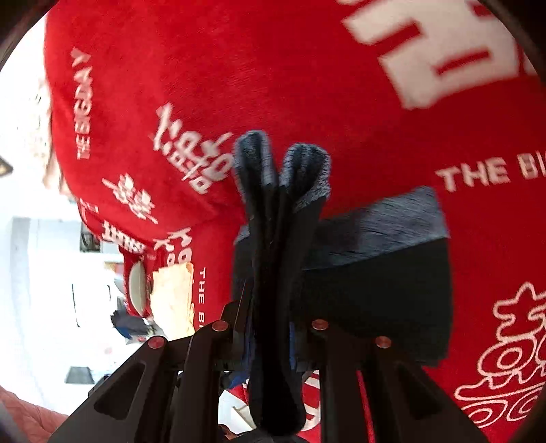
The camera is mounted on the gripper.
Question: So how far away from us is the spot at pixel [416, 216] in this picture? A rough figure will do. Reply in plain English.
Answer: Approximately 18 centimeters.

Question: So how far away from us is the spot at pixel [369, 288] in this picture? A rough figure will do. Reply in plain English.
Answer: Approximately 19 centimeters.

Question: So how far away from us is the spot at pixel [232, 79] in this picture? A rough figure will do. Reply in plain English.
Answer: Approximately 17 centimeters.

Question: So how far away from us is the spot at pixel [404, 277] in this picture? A rough figure will do. Reply in plain English.
Answer: Approximately 17 centimeters.

Question: So how far away from us is the spot at pixel [288, 278] in this picture? A rough figure will do. Reply in plain English.
Answer: Approximately 9 centimeters.

